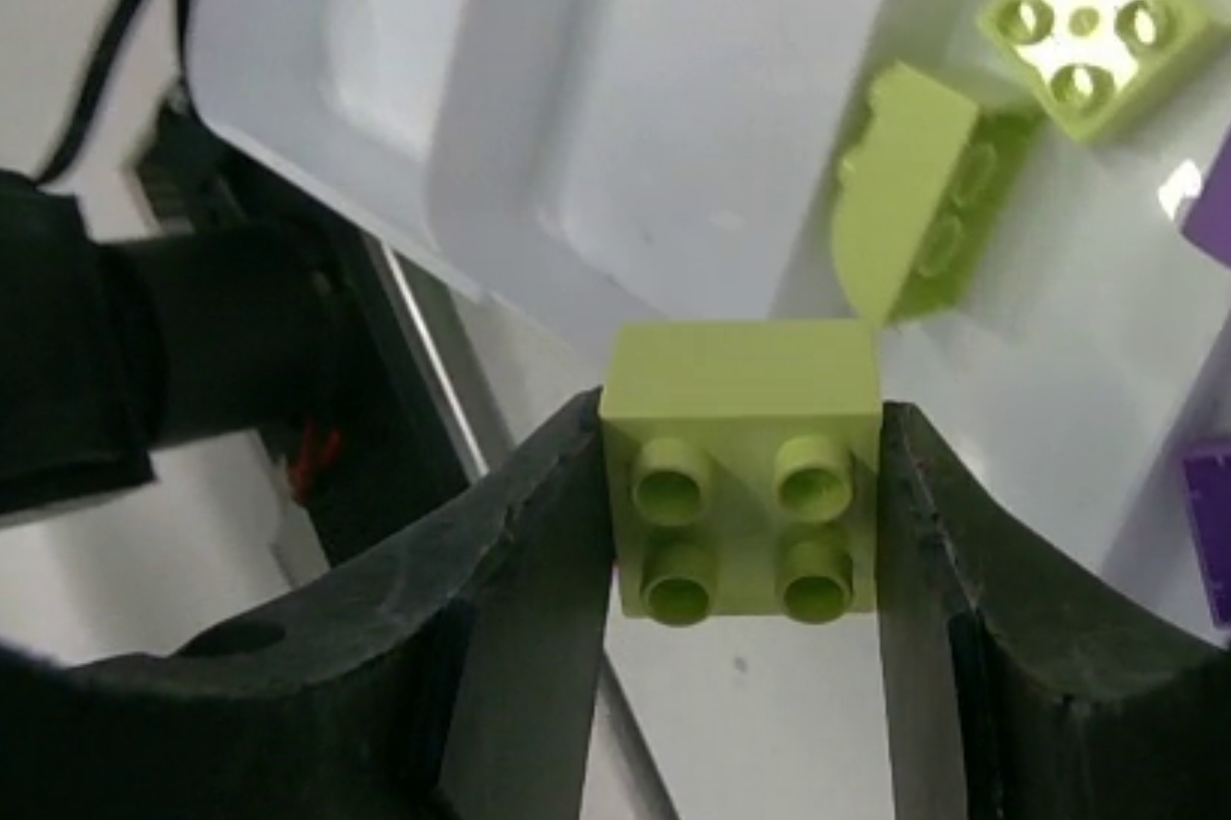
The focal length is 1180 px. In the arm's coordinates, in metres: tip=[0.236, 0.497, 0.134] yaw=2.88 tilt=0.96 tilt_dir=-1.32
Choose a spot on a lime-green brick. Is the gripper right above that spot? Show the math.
Lime-green brick: at (743, 425)
Where the gripper would land: (746, 422)
Gap right in the image ≈ 0.009 m
Gap up in the image ≈ 0.002 m
Image right, in the arm's axes = (cos(yaw), sin(yaw)) = (cos(2.88), sin(2.88)) = (-0.966, 0.259)
Image up, in the arm's axes = (-sin(yaw), cos(yaw)) = (-0.259, -0.966)
Move = gap right × image right + gap up × image up = 0.009 × (-0.966, 0.259) + 0.002 × (-0.259, -0.966) = (-0.009, 0.000) m
Target = tip + move = (0.236, 0.497) + (-0.009, 0.000) = (0.227, 0.497) m
Distance to move = √((-0.009)² + 0.000²) = 0.009 m
Lined up (within 0.02 m)? 0.009 < 0.02, so yes
